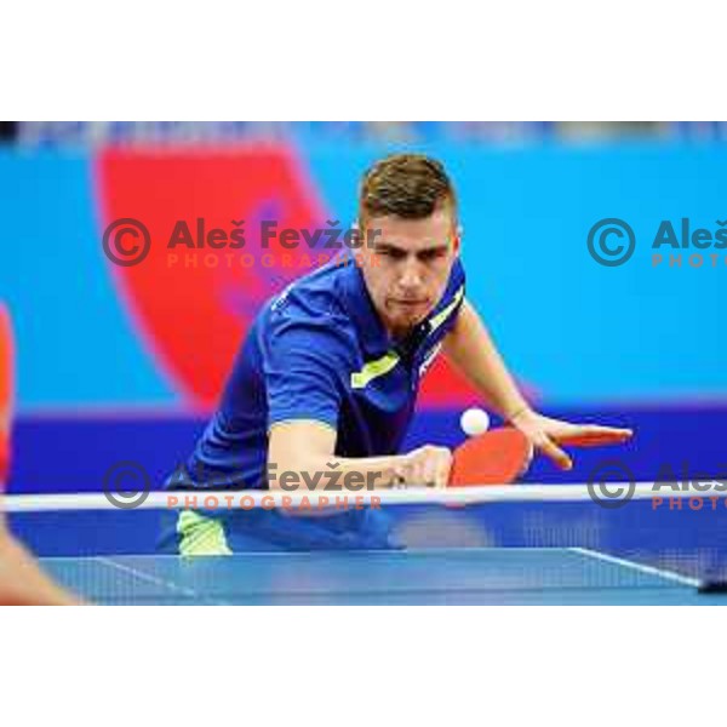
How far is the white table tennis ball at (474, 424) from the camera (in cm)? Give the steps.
Endpoints: (459, 422), (490, 422)
Physical size ≈ 9.6 cm
Apparent size = 490 − 459 = 31 px
Focal length ≈ 4320 px
Depth = focal length × physical size / apparent size = 4320 × 9.6 / 31 = 1337.8 cm
